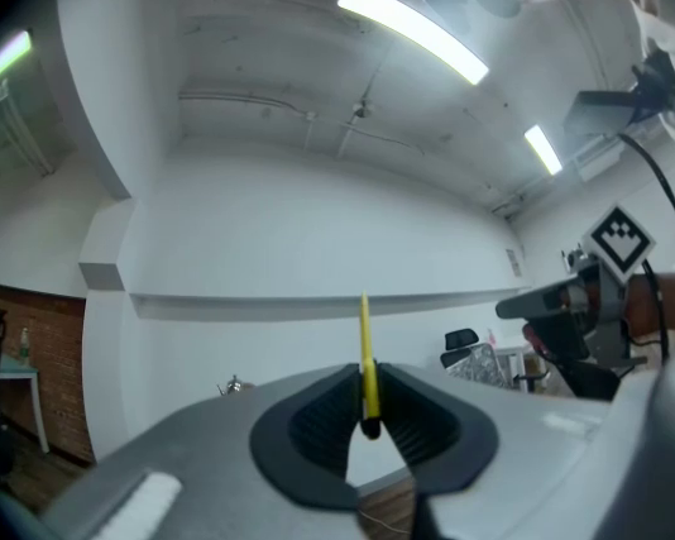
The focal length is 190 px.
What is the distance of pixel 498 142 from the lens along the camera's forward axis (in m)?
1.739

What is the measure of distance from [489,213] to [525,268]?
1.369 meters

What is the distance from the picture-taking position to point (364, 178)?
1909mm

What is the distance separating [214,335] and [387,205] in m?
1.870

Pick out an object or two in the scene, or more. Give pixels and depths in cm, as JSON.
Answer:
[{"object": "yellow knife", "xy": [367, 358], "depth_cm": 11.3}]

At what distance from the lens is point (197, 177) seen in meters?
1.296

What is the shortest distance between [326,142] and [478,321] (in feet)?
8.907

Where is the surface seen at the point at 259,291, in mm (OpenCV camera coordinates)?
(-496, 134, 1186)

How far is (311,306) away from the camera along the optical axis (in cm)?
140.7

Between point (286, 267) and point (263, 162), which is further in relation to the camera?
point (263, 162)

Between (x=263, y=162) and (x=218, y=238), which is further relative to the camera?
(x=263, y=162)

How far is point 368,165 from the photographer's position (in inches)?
79.86

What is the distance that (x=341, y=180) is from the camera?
1.783m

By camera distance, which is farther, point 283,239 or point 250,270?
point 283,239

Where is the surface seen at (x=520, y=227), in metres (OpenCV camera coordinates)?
(3.926, -0.979, 3.013)

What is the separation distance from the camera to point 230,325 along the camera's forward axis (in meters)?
1.183

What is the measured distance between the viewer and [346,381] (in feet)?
0.298

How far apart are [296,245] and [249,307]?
1.782 feet
